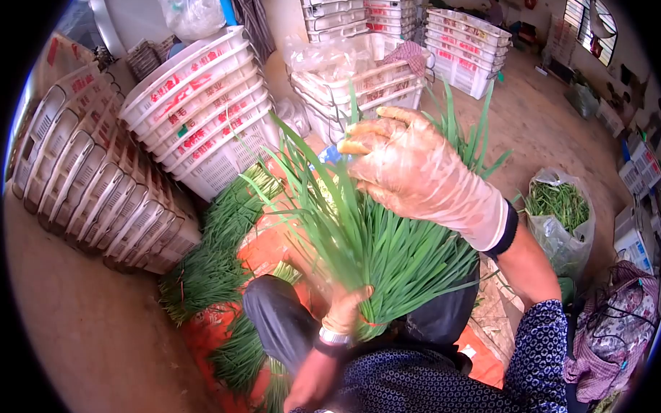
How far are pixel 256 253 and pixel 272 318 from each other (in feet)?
1.889

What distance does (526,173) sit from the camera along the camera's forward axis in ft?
3.303

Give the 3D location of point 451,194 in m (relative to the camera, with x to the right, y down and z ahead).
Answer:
(0.113, -0.011, 0.187)

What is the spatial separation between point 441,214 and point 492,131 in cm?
151.0

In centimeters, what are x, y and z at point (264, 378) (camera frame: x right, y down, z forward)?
(-29.9, 74.2, 72.2)

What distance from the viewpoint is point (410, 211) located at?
0.211 meters

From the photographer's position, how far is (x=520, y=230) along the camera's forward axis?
180mm

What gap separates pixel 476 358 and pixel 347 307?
2.746ft

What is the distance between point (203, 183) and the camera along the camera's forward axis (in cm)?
101.6

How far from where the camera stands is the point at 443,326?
423 mm

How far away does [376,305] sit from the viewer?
0.385 metres

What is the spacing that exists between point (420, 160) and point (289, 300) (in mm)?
474

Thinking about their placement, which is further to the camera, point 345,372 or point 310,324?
point 310,324

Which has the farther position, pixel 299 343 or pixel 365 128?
pixel 299 343

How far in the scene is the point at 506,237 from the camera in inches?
7.07

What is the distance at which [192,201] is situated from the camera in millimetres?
1231

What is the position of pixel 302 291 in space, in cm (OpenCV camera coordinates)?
(-12.2, 36.1, 89.9)

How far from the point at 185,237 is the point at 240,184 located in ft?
1.352

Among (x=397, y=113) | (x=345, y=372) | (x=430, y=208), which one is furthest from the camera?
(x=345, y=372)

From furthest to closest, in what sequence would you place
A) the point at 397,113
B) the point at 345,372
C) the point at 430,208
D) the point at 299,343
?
the point at 299,343 → the point at 345,372 → the point at 397,113 → the point at 430,208

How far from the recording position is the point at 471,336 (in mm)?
677

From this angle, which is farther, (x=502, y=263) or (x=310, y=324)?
(x=310, y=324)

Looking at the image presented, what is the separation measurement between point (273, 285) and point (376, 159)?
0.456m
